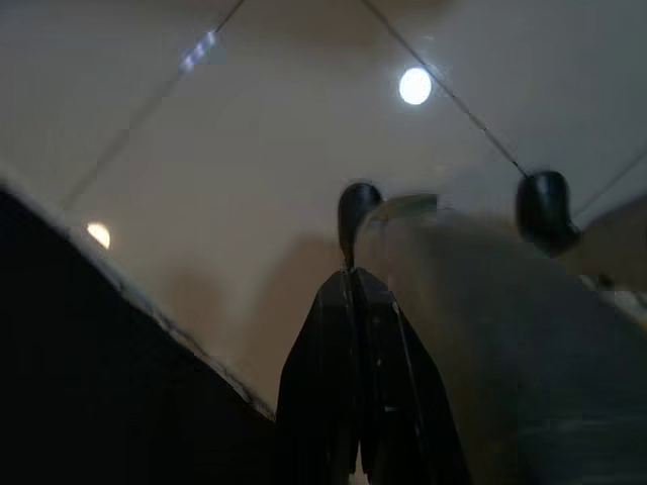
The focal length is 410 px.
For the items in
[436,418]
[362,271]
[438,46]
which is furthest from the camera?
[438,46]

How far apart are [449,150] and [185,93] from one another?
39.2 centimetres

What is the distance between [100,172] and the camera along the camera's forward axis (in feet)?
1.977

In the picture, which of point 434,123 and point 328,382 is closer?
point 328,382

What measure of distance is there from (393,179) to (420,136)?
71mm

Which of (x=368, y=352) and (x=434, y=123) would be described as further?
(x=434, y=123)

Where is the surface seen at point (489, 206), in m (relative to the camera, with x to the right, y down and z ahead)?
(0.244, -0.054, 0.592)

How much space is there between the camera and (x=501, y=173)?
1.915 feet

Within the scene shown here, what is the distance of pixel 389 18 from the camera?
0.555 meters

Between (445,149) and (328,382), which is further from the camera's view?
(445,149)

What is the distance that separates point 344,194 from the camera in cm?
59.1

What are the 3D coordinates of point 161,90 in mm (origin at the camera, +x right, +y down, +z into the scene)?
(-238, -224, 587)

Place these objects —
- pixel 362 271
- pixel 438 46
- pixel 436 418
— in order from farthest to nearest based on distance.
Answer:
pixel 438 46 → pixel 362 271 → pixel 436 418

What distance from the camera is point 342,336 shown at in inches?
3.17

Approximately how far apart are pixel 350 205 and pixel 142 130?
0.329m

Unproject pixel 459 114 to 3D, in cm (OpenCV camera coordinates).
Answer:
(19.4, -18.4, 57.5)

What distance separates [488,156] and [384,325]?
0.566m

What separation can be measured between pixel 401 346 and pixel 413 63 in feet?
1.864

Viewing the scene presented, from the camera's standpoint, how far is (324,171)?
59.2 centimetres

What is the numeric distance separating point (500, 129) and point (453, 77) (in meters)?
0.101

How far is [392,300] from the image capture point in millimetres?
90

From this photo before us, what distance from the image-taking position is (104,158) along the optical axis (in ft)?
1.980

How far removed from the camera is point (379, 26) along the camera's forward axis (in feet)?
1.827
